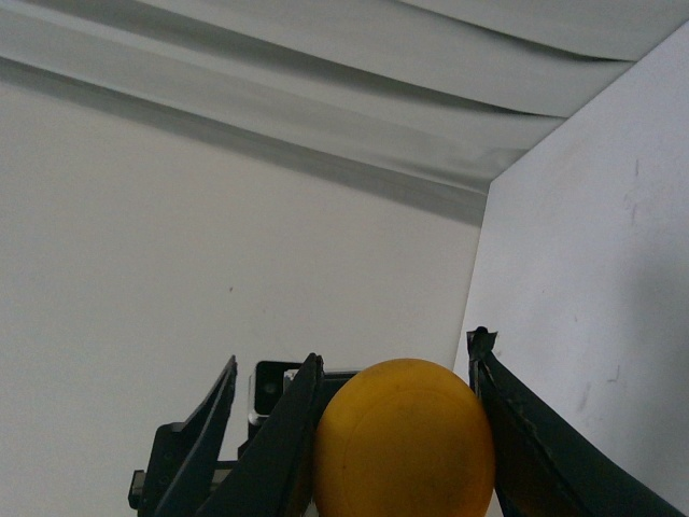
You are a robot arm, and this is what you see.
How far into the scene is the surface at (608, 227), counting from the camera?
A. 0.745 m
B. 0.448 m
B.
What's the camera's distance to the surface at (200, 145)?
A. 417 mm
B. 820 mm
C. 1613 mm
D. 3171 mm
B.
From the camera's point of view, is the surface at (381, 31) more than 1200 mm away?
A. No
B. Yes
A.
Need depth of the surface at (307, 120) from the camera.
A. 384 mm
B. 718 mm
B.
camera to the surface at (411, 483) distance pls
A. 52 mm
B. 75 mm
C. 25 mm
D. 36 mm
B.
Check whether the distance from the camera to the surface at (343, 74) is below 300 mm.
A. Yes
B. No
B.
